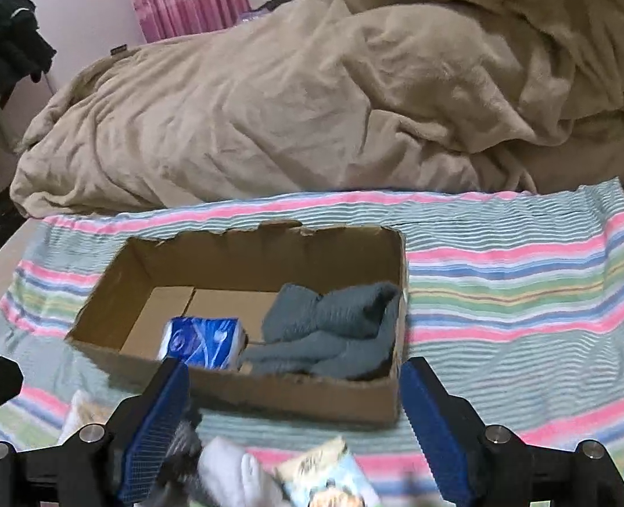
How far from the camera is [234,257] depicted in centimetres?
30.3

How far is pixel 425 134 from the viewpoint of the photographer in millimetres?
355

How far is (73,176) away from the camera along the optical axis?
0.526 metres

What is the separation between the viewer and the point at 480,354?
0.783 ft

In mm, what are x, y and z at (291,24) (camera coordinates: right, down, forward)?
(-30, -380, 506)

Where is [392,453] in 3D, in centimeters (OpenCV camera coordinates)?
(5.3, 12.8, 20.1)

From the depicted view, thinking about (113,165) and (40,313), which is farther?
(113,165)

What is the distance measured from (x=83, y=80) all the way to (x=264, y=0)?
216.5 cm

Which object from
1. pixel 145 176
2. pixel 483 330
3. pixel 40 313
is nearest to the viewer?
pixel 483 330

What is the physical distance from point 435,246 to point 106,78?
0.780m

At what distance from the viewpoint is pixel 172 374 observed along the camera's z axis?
96 millimetres

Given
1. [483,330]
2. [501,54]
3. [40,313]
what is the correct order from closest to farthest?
[483,330]
[501,54]
[40,313]

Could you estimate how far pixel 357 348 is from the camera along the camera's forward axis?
0.706ft

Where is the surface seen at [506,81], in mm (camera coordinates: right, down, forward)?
(208, -184, 307)

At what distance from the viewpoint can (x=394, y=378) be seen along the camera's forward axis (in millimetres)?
171

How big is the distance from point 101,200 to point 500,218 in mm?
569

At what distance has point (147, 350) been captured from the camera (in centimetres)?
29.7

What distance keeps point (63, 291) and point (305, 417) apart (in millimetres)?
367

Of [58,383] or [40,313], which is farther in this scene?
[40,313]

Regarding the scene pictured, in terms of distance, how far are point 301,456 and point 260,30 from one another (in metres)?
0.618

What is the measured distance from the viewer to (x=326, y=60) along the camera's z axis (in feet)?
1.160

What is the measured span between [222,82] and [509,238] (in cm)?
42.7

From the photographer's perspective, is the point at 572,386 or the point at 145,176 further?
the point at 145,176
